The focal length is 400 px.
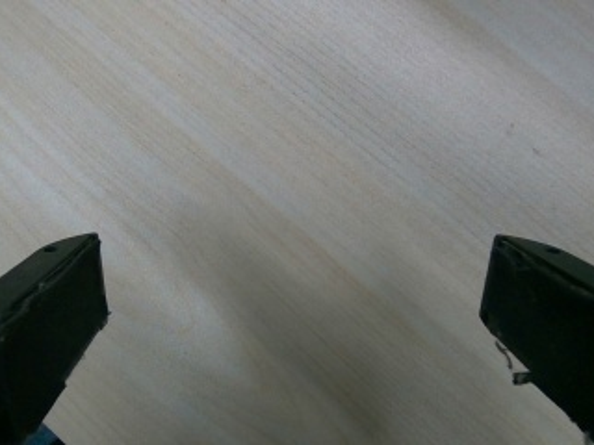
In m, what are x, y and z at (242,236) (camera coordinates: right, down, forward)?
(-0.016, 0.004, 0.115)

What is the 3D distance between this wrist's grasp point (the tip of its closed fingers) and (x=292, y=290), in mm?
13

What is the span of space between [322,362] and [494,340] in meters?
0.047

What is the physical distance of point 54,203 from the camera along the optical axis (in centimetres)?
11.6

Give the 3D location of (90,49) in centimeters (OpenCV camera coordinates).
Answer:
(-6.2, -5.2, 11.4)

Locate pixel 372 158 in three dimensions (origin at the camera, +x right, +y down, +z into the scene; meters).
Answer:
(0.020, -0.018, 0.114)

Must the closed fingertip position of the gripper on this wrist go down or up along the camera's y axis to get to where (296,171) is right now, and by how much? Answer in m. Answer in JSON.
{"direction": "up", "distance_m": 0.021}

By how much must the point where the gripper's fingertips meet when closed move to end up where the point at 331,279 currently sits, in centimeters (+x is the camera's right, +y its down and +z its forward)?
(1.2, 1.0, 0.3)

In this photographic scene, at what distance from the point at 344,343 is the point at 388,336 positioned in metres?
0.012

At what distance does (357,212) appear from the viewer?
114 millimetres

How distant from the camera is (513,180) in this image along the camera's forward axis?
0.113 m

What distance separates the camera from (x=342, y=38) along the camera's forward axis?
11.2cm

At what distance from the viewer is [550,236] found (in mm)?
113

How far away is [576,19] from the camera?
111 millimetres

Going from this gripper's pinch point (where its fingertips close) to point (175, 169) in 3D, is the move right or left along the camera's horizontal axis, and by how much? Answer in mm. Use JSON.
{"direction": "left", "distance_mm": 33}

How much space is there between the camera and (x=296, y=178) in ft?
0.375

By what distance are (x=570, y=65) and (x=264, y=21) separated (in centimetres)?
8.1

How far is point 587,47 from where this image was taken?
0.111 meters

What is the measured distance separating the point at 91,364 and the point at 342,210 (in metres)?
0.089

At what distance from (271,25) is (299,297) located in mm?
77

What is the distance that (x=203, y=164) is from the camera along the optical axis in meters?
0.115

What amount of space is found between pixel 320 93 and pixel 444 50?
35 millimetres
